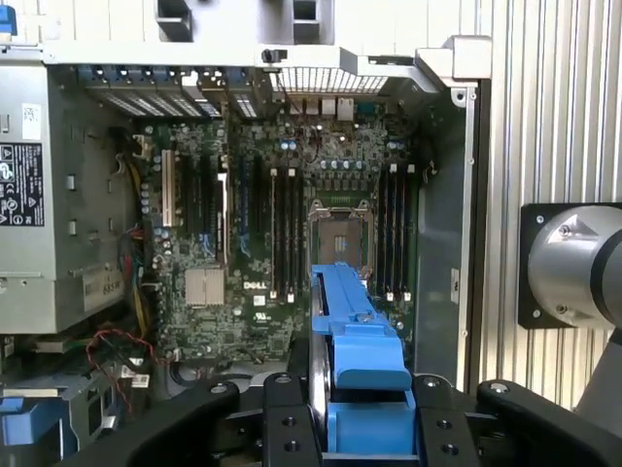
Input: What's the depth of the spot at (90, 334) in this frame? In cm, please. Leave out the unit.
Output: 40.5
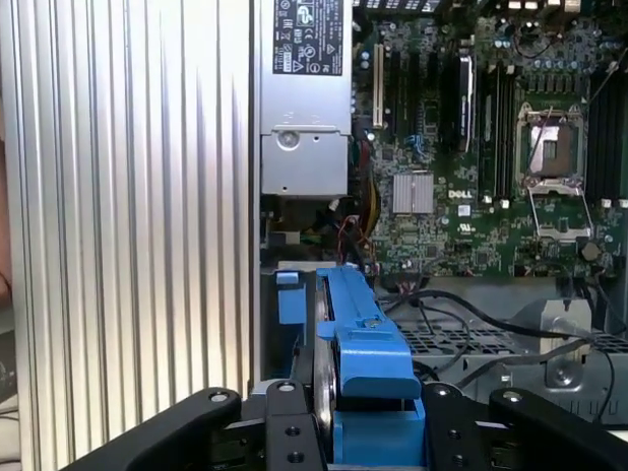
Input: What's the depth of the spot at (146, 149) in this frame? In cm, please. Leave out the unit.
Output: 47.0
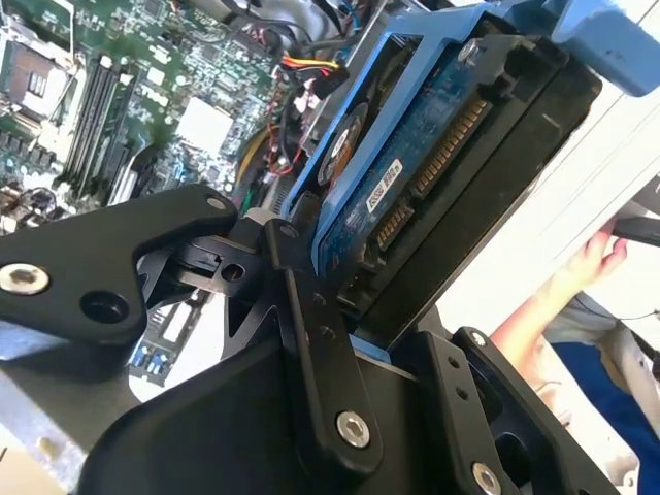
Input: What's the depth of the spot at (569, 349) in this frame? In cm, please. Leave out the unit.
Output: 99.9
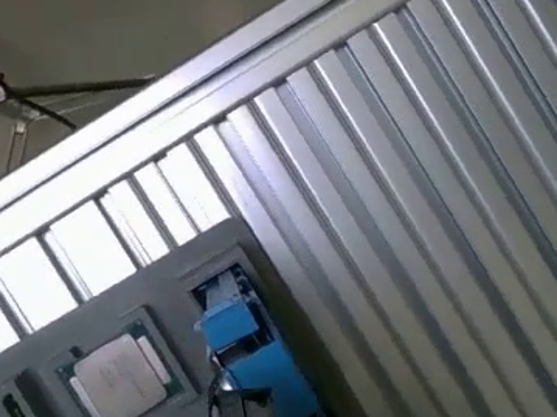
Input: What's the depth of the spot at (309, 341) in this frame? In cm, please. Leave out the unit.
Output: 35.3
